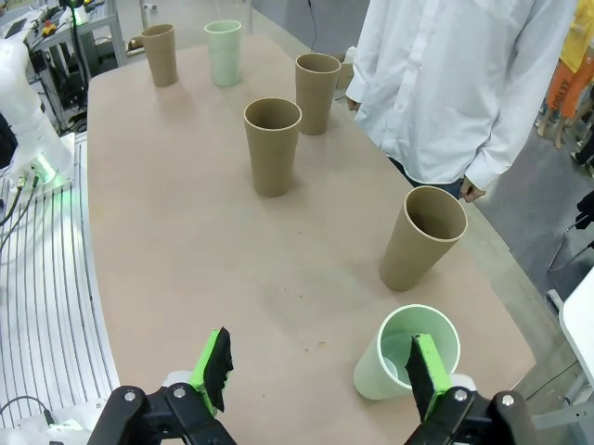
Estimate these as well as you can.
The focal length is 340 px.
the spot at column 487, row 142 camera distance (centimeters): 65.8
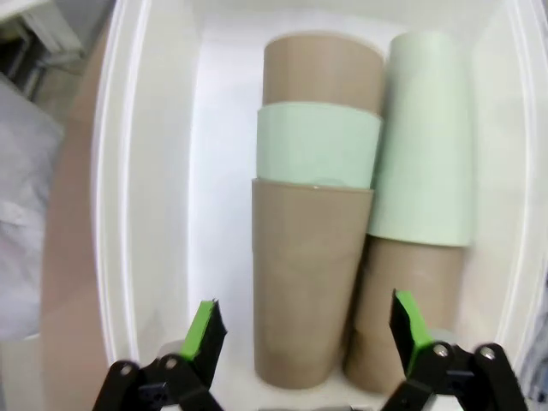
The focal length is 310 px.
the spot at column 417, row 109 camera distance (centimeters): 19.3
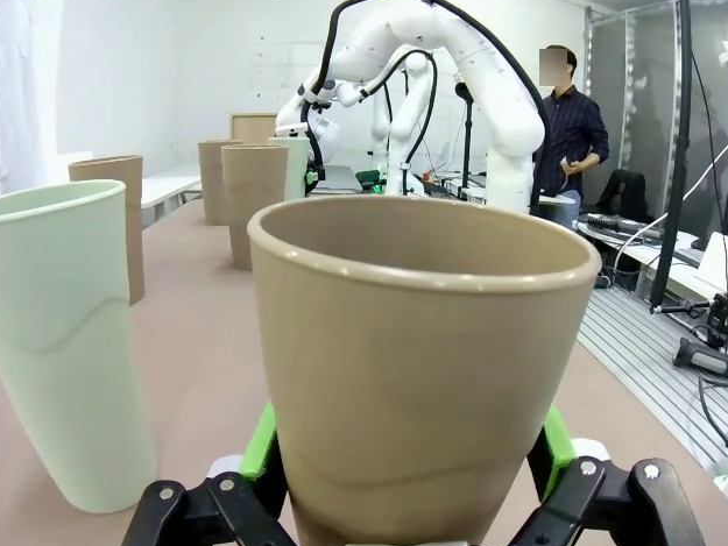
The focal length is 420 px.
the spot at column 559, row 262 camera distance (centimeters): 8.8
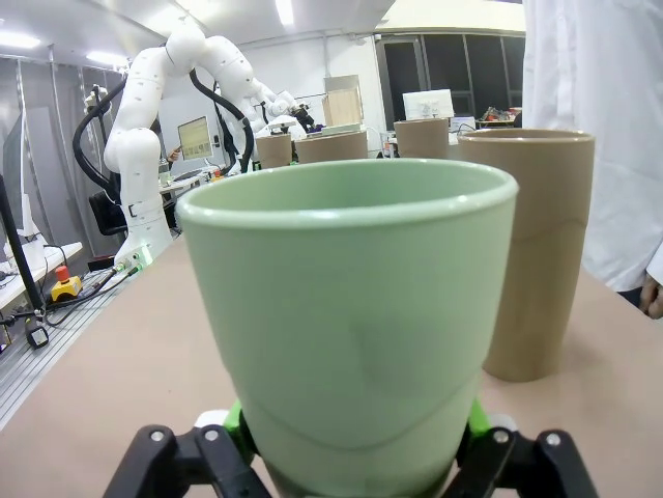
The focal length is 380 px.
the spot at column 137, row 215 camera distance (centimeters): 89.2
